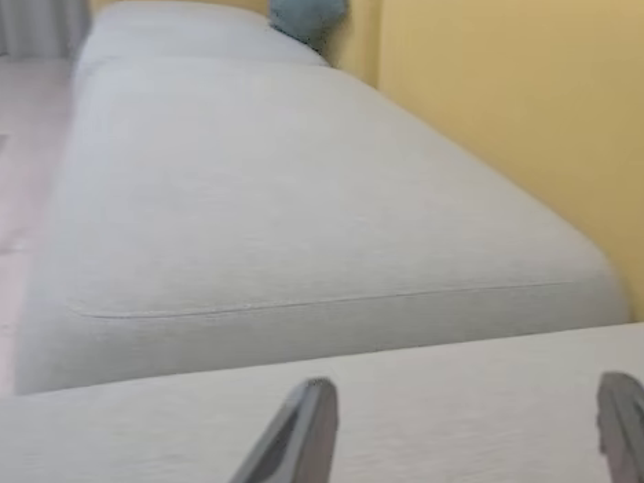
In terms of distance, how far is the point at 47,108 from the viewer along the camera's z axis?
261.3 centimetres

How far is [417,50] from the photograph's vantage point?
1.33m

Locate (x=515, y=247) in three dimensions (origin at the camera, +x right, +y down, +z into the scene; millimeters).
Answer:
(190, 3, 649)

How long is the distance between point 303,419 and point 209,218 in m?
0.57

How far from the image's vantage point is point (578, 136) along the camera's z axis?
799mm

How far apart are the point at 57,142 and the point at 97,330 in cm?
182.4

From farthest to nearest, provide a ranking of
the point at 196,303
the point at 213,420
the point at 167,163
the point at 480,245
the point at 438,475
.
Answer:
the point at 167,163 → the point at 480,245 → the point at 196,303 → the point at 213,420 → the point at 438,475

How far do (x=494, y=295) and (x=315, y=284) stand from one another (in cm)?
16.3

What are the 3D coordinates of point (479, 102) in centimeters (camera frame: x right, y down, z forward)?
(24.6, -21.8, 106.2)

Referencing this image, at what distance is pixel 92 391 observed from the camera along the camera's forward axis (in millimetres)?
387

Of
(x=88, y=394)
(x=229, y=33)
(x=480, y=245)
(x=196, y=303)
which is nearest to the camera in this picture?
(x=88, y=394)

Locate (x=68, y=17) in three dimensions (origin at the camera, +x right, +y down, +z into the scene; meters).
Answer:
(-1.126, -1.006, 3.498)

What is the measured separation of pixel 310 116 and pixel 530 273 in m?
0.53

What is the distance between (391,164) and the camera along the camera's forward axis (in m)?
0.84

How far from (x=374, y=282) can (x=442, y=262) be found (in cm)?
7.3

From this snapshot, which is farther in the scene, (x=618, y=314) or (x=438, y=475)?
(x=618, y=314)

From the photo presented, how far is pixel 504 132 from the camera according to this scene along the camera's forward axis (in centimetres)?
98.5

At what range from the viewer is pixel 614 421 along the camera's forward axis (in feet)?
0.29

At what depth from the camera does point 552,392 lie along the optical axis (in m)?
0.36

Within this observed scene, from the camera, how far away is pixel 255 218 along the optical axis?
654 mm

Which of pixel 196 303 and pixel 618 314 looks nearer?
pixel 196 303

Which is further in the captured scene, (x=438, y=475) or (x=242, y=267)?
(x=242, y=267)

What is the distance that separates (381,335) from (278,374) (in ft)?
0.61
